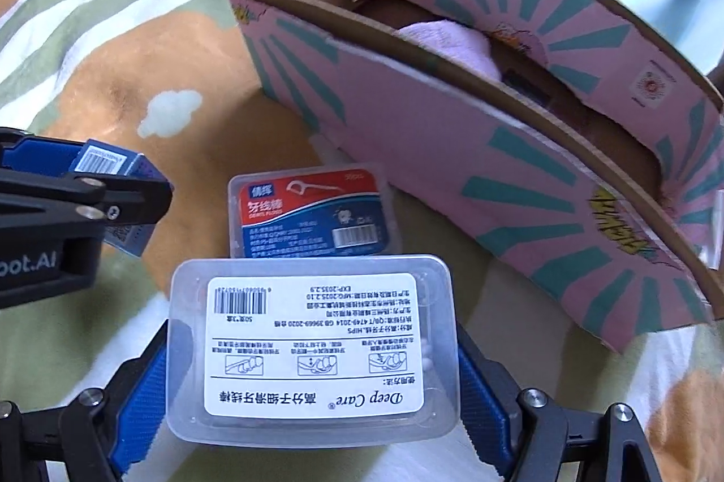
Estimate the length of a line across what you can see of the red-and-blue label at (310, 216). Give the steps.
Actual size ≈ 6.5 cm
Edge pixels: (240, 224), (382, 209)
Size in pixels = √((382 − 240)² + (224 − 209)²) = 143 px
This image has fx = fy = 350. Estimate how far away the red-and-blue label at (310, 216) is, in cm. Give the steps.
Depth = focal length × actual size / size in pixels = 350 × 6.5 / 143 = 15.9 cm
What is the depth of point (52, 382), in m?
0.137
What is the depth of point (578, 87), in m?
0.186
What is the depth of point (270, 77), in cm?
20.2
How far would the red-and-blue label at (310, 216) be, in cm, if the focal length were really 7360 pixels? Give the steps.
Depth = focal length × actual size / size in pixels = 7360 × 6.5 / 143 = 334.5 cm
